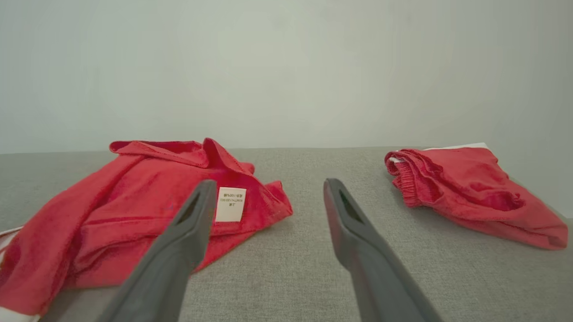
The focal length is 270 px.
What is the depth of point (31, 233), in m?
0.201
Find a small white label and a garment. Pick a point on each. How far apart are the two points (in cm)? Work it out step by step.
Small white label: pixel (231, 196), depth ≈ 25.4 cm
Garment: pixel (452, 180), depth ≈ 26.6 cm
Offset across the image ≈ 21.6 cm
Depth offset = 26.6 − 25.4 = 1.2 cm
Total distance = √(offset across the image² + depth offset²) = √(21.6² + 1.2²) = 21.6 cm
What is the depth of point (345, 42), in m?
0.550
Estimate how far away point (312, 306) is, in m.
0.209
